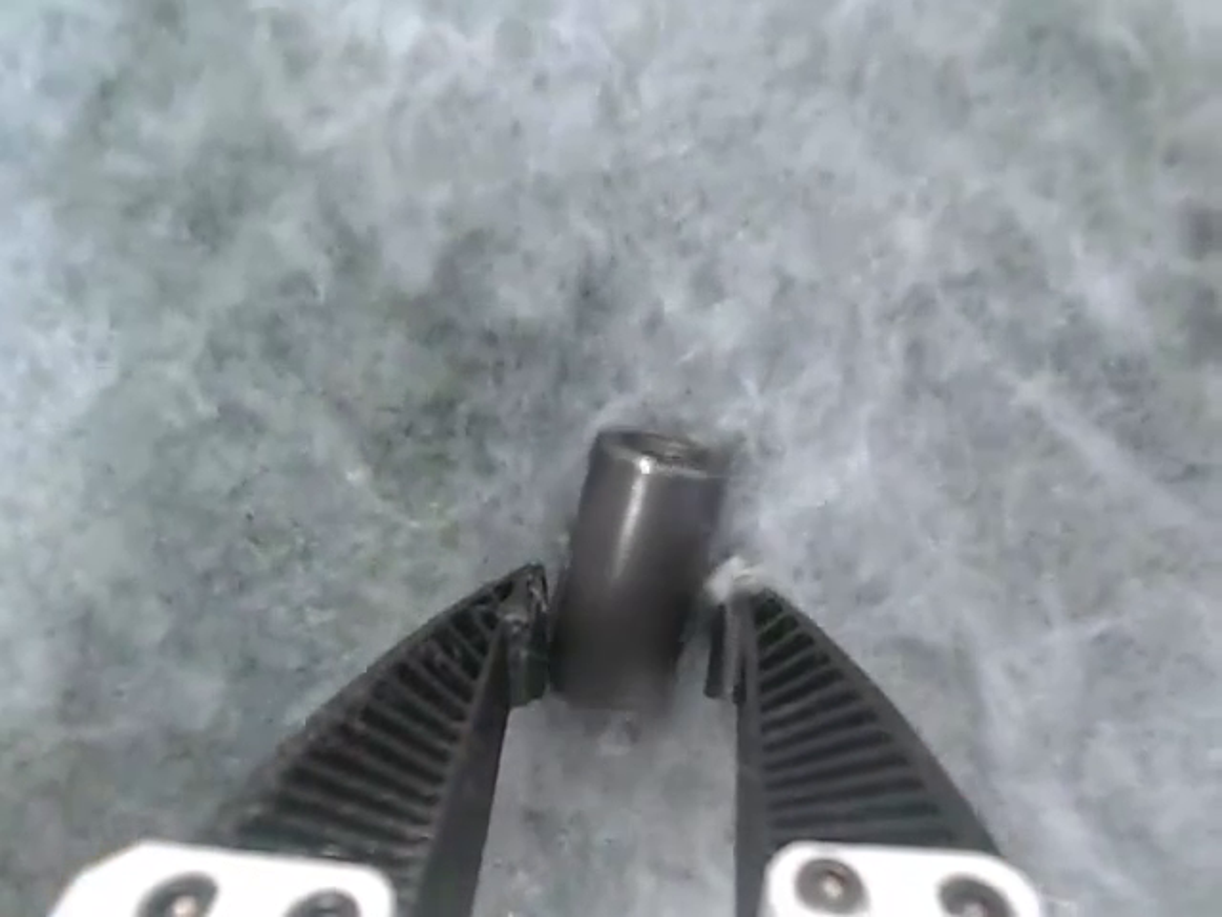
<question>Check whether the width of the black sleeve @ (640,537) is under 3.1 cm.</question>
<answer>yes</answer>
